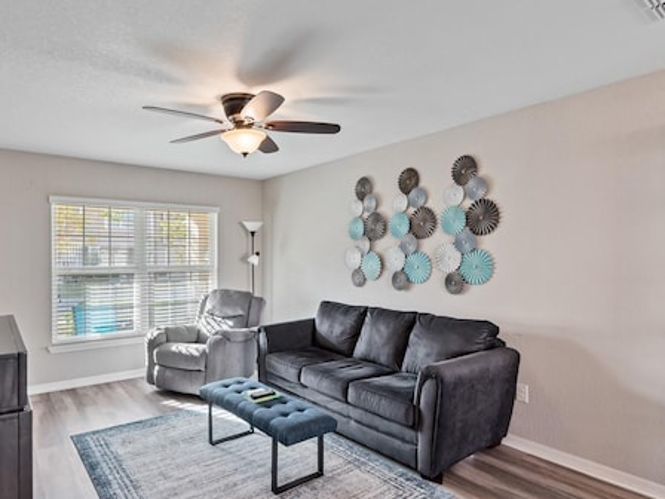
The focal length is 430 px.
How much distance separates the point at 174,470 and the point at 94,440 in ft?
2.89

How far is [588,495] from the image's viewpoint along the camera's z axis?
8.49ft

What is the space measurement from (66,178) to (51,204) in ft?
1.02

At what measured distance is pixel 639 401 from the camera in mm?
2659

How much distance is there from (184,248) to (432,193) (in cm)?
323

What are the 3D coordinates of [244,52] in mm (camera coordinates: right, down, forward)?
(-469, -1032, 2285)

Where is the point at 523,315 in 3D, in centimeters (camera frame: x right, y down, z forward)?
(141, 50, 323)

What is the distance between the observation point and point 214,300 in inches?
199

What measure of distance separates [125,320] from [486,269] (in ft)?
13.0

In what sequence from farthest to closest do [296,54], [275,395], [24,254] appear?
[24,254] → [275,395] → [296,54]

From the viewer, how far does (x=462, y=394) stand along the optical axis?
8.99 feet

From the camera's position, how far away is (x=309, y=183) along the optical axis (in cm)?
536

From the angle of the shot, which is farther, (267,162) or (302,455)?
(267,162)

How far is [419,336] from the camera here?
3.50 metres

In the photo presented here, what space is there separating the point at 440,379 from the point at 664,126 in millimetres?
1998

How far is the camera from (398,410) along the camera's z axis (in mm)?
2778

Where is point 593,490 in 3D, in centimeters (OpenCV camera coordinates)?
(159, 148, 264)

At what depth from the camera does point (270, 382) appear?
4.19 metres

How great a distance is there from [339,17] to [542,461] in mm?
3081

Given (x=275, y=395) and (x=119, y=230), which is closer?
(x=275, y=395)

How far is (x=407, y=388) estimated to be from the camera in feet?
9.75

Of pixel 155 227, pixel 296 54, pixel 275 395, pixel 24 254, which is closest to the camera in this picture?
pixel 296 54

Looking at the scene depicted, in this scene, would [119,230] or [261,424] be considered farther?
[119,230]
